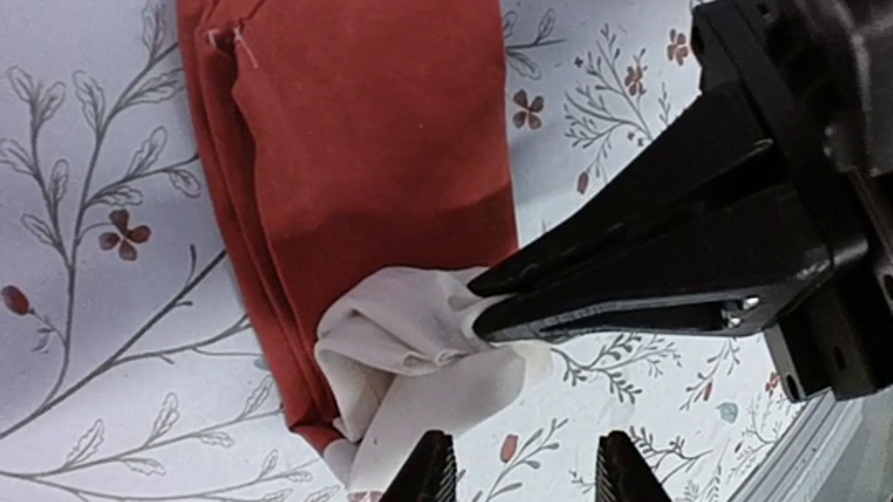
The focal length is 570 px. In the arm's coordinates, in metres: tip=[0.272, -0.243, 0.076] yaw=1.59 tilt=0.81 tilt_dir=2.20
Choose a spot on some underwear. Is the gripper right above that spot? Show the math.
Underwear: pixel (355, 60)
Spot straight below the gripper: (446, 408)
Gap right in the picture ≈ -0.005 m
Gap up in the picture ≈ 0.079 m
Picture right, in the arm's axes = (cos(yaw), sin(yaw)) = (cos(1.59), sin(1.59)) = (-0.019, 1.000)
Picture up, in the arm's axes = (-sin(yaw), cos(yaw)) = (-1.000, -0.019)
Move = gap right × picture right + gap up × picture up = -0.005 × (-0.019, 1.000) + 0.079 × (-1.000, -0.019) = (-0.079, -0.007) m
Target = tip + move = (0.272, -0.243) + (-0.079, -0.007) = (0.193, -0.250) m
Distance to move = √((-0.079)² + (-0.007)²) = 0.079 m
Lined up (within 0.02 m)? 0.079 ≥ 0.02, so no
